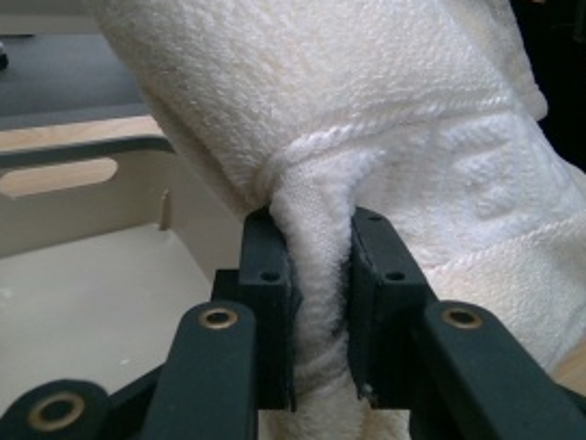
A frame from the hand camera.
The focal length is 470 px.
**Question:** Taking depth into account, what's the distance between pixel (76,3) and the towel at (369,100)? Use centimeters.
**Answer:** 146.0

**Question:** What's the depth to pixel (1,31)? Use centimeters.
**Answer:** 120.5

**Question:** What's the camera depth reading for the towel at (369,100)? Use centimeters.
**Answer:** 10.7

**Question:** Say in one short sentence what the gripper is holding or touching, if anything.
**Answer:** The gripper is holding a white towel between its jaws.

**Question:** How far back from the lens is pixel (85,331)? Use centimeters.
**Answer:** 31.4

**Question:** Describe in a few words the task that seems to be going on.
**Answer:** Picking up or moving a towel

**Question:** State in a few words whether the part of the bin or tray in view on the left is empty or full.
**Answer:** It looks empty.

